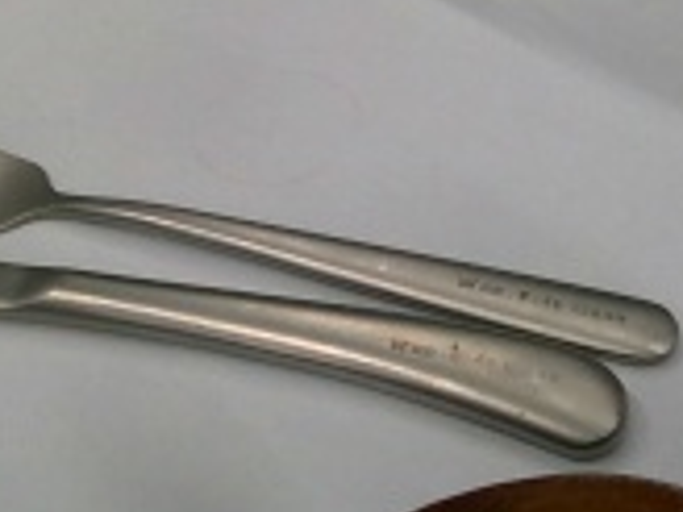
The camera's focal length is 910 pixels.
**Question:** I'm trying to figure out how much farther back the point at <297, 160> is than the point at <622, 418>. Any idea, in inches? Digits only.
**Answer:** 2.0

**Question:** What is the distance between the camera and the point at <222, 181>, in inches? Digits only.
**Answer:** 7.8

**Question:** Range to the point at <181, 77>, in inches? Digits only.
**Answer:** 8.8

**Question:** The point at <385, 434> — depth, in inches? Digits only.
**Answer:** 6.1

**Question:** How far do you reckon the point at <385, 434> is from the point at <622, 418>, in inches? Digits only.
**Answer:** 1.5

**Question:** What's the 3D distance the point at <222, 181> to the point at <181, 77>, in inches? Digits only.
**Answer:** 1.6

